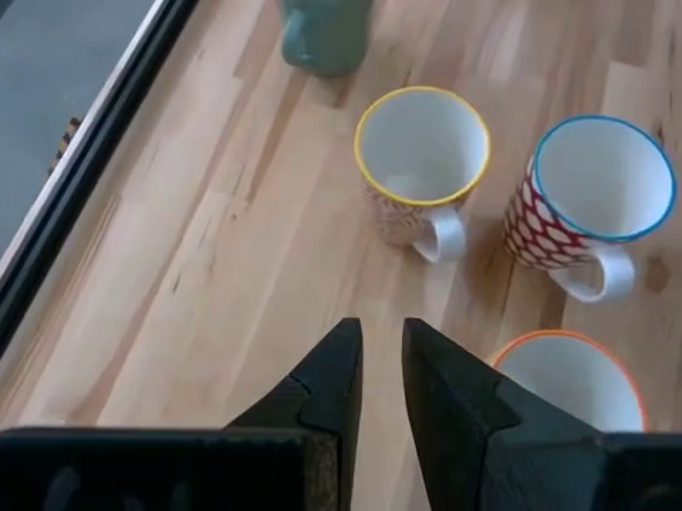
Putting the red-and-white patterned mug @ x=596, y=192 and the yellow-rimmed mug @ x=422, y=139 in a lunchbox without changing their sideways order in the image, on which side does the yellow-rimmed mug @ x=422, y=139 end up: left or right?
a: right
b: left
b: left
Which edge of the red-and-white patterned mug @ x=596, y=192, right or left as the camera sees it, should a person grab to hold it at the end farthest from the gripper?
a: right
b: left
a: right
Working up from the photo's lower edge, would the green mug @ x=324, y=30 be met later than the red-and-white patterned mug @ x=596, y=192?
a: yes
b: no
a: yes
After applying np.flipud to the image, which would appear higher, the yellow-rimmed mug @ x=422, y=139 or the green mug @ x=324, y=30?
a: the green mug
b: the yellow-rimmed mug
b: the yellow-rimmed mug
